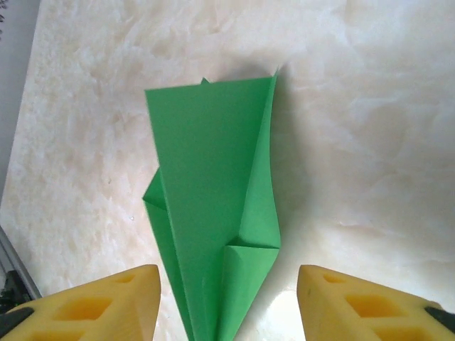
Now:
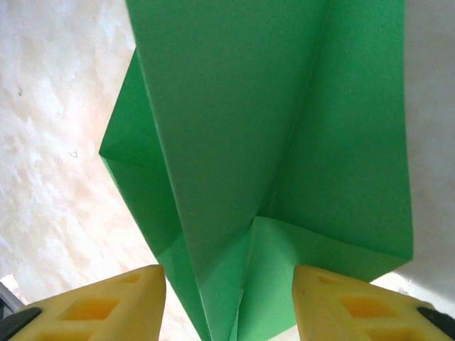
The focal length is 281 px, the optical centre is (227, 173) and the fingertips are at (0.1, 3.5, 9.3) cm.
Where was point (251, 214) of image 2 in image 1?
[222, 244]
